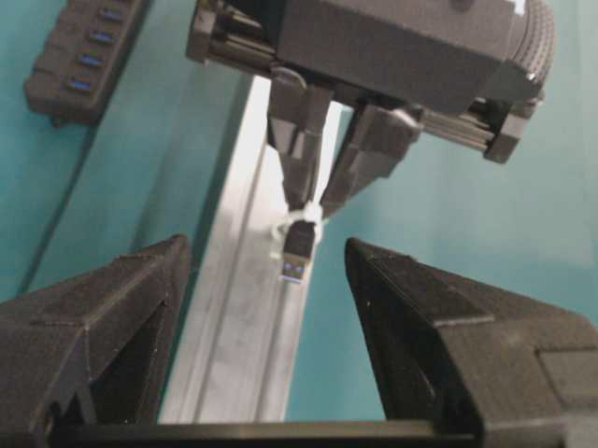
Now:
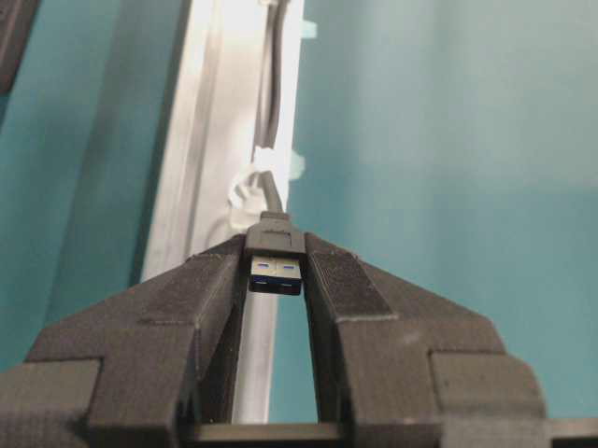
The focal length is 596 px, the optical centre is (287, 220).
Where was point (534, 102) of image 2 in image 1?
[529, 187]
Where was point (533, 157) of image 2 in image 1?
[523, 233]
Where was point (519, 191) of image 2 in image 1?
[508, 260]
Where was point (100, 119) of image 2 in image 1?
[169, 155]
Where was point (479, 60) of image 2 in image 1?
hidden
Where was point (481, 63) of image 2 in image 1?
hidden
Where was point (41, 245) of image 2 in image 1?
[112, 252]
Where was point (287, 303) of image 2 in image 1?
[307, 327]
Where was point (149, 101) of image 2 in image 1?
[210, 145]
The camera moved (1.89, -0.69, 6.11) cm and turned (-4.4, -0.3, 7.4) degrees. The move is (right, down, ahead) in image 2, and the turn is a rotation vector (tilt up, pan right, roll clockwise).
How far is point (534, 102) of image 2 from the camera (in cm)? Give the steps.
Same point in image 1: (529, 187)
Lens distortion: small
Corrected for the turn = (529, 187) rotated by (4.4, 0.3, -7.4) degrees = (526, 109)
Shift in x = 526 - 534 = -8 px, too small to triangulate
Depth: about 35.1 cm
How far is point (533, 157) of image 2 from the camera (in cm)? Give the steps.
Same point in image 1: (523, 233)
Lens distortion: small
Corrected for the turn = (523, 233) rotated by (4.4, 0.3, -7.4) degrees = (524, 156)
Shift in x = 524 - 533 = -9 px, too small to triangulate
Depth: about 33.5 cm
